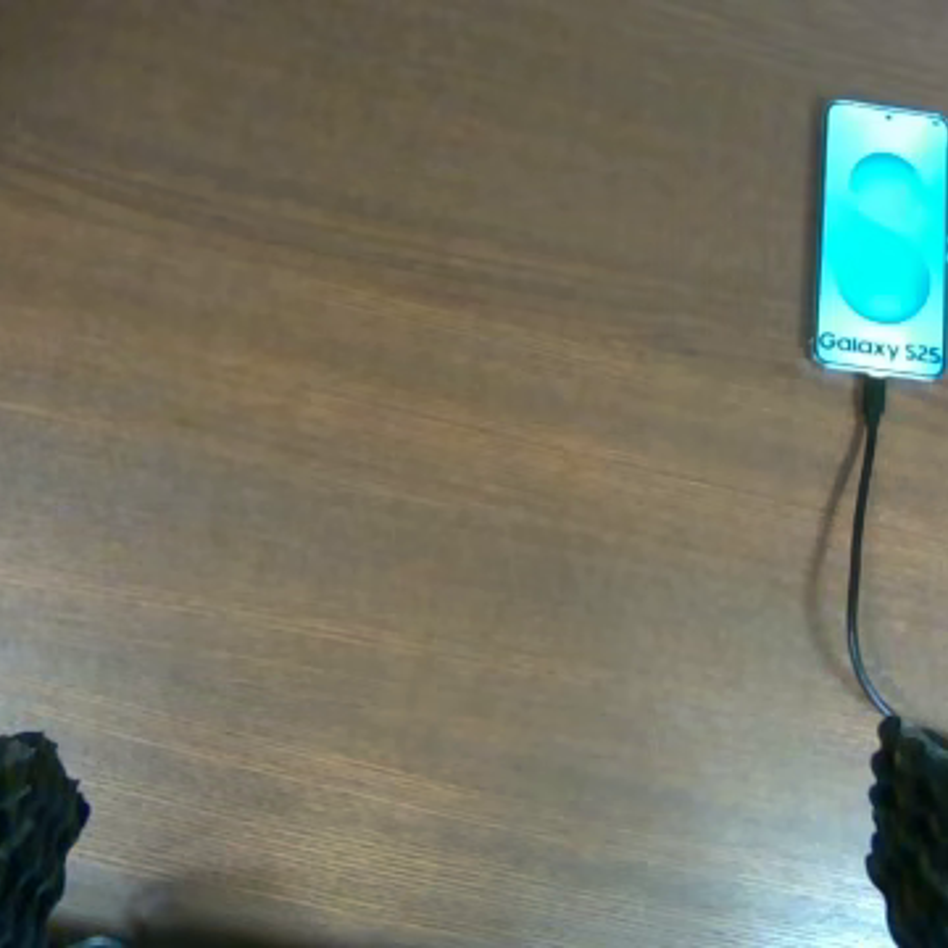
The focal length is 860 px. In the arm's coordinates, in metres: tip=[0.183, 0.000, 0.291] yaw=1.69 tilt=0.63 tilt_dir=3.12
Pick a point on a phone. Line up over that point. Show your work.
Phone: at (886, 227)
Going straight down, the gripper lands at: (410, 655)
Gap right in the image ~ 0.243 m
Gap up in the image ~ 0.218 m
Image right, in the arm's axes = (cos(yaw), sin(yaw)) = (cos(1.69), sin(1.69)) = (-0.119, 0.993)
Image up, in the arm's axes = (-sin(yaw), cos(yaw)) = (-0.993, -0.119)
Move = gap right * image right + gap up * image up = 0.243 * (-0.119, 0.993) + 0.218 * (-0.993, -0.119) = (-0.245, 0.215) m
Goal = tip + move = (0.183, 0.000) + (-0.245, 0.215) = (-0.062, 0.215) m
Length of the move = sqrt((-0.245)**2 + 0.215**2) = 0.326 m
Lined up before the move (within 0.02 m)? 0.326 >= 0.02, so no
